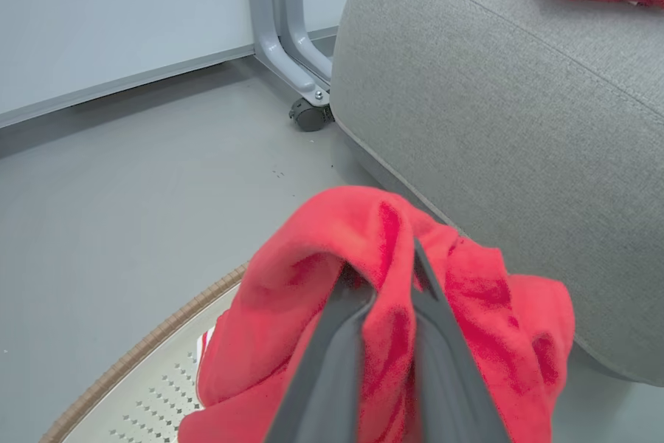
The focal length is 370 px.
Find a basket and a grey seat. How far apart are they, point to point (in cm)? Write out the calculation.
Basket: at (119, 430), depth: about 27.0 cm
Grey seat: at (606, 157), depth: about 28.5 cm
Offset across the image: about 43.4 cm
Depth offset = 28.5 - 27.0 = 1.5 cm
Distance = sqrt(offset across the image^2 + depth offset^2) = sqrt(43.4^2 + 1.5^2) = 43.4 cm
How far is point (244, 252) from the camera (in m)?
0.50
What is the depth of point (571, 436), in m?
0.43
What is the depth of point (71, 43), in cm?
48.2
